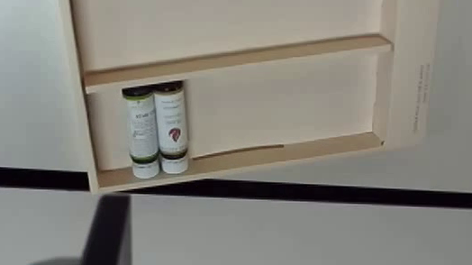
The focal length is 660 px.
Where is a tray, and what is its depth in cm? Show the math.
Position in the image: (414, 22)
Opposite edges: (69, 77), (437, 31)
Size in pixels = √((437 - 69)² + (77 - 31)²) = 371 px
Physical size ≈ 29.0 cm
Distance from the camera = focal length · physical size / size in pixels = 660 · 29.0 / 371 = 51.6 cm
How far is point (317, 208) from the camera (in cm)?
61.9
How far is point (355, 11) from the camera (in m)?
0.526
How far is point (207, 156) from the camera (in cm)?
56.3
